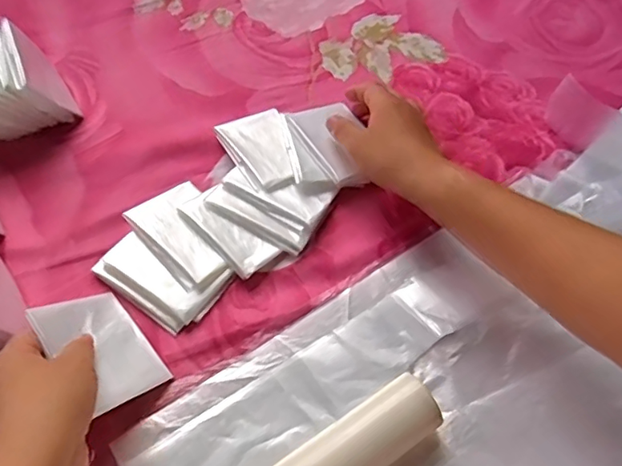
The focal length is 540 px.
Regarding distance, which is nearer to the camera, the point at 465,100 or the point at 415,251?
the point at 415,251

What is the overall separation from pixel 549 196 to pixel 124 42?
1.412ft

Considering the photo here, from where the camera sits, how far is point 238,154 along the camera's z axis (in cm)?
45.7

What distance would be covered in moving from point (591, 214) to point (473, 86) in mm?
166

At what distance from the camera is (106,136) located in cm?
48.6

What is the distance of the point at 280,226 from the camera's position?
429mm

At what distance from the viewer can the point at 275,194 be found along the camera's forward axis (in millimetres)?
438

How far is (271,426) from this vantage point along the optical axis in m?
0.36

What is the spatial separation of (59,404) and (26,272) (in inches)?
6.58

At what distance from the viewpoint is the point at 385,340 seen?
0.39m

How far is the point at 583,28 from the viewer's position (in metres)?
0.56

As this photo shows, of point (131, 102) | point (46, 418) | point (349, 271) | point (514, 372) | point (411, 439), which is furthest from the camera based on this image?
point (131, 102)

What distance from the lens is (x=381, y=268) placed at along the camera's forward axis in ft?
1.38

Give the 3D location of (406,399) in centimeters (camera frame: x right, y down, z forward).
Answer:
(6.0, 10.4, 33.8)

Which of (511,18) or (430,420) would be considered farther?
(511,18)

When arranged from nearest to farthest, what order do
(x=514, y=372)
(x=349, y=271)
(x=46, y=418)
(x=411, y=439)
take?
(x=46, y=418) < (x=411, y=439) < (x=514, y=372) < (x=349, y=271)

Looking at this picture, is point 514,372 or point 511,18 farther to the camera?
point 511,18

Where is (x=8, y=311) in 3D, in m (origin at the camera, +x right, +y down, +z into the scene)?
(-0.213, 0.055, 0.380)

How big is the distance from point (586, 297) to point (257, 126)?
0.29 meters

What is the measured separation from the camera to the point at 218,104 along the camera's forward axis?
500 mm

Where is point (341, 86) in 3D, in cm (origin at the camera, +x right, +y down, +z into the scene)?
(2.9, -14.3, 52.3)

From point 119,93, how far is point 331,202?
23.5 cm

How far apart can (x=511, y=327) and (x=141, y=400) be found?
269 millimetres
